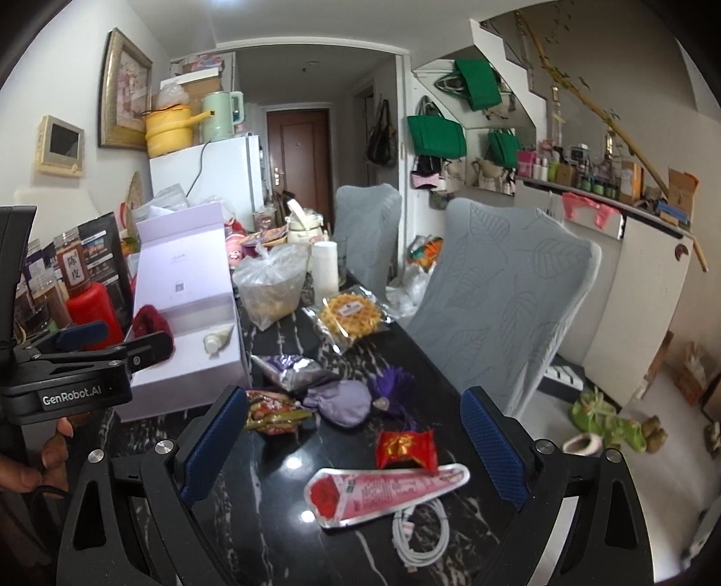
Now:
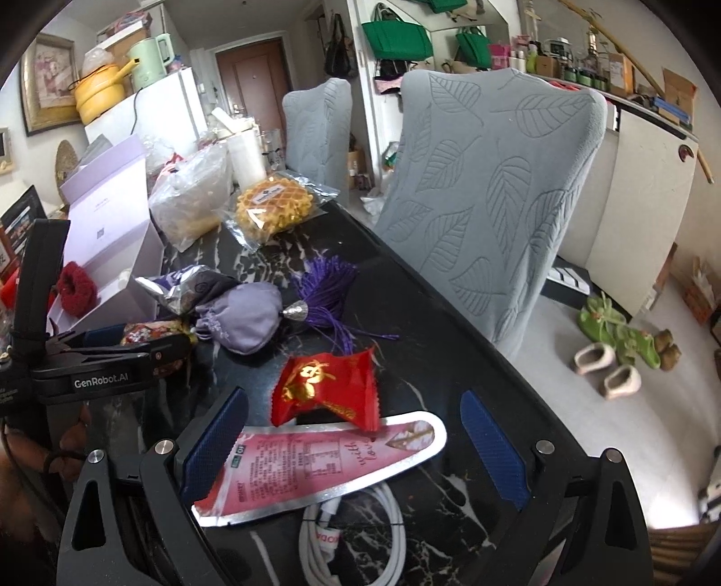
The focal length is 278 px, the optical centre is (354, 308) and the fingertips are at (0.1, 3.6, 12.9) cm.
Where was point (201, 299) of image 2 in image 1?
[311, 384]
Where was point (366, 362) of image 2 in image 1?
[428, 437]
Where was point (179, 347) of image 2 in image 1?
[304, 417]
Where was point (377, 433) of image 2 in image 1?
[434, 473]
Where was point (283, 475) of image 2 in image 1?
[383, 494]
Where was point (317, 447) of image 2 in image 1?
[402, 480]
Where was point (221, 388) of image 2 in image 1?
[327, 446]
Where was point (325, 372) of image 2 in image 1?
[412, 441]
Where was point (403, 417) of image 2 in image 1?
[447, 466]
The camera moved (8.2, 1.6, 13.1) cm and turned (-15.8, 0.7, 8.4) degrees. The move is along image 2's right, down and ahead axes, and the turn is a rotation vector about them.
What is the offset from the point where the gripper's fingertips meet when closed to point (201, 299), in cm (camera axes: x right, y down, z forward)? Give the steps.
In image 1: (311, 384)
Lens distortion: too large to triangulate
Depth by eye ≈ 20.9 cm
Right of the camera ≈ -12.9 cm
Down from the camera ≈ -0.7 cm
From the fingertips = (right, down, depth) - fingertips = (-12.9, -0.7, 20.9) - (0.1, 3.6, 12.9) = (-13.0, -4.3, 8.0) cm
Between the fingers? no
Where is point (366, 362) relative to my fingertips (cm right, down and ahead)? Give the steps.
In image 1: (428, 437)
Lens distortion: too large to triangulate
Depth by eye ≈ 15.8 cm
Right of the camera = (x - centre x) * depth / focal length = (366 - 354) * 15.8 / 278 = 0.7 cm
Down from the camera = (y - centre y) * depth / focal length = (362 - 308) * 15.8 / 278 = 3.1 cm
From the fingertips = (right, down, depth) - fingertips = (0.7, 3.1, 15.8) - (0.1, 3.6, 12.9) = (0.6, -0.5, 2.9) cm
Between the fingers? no
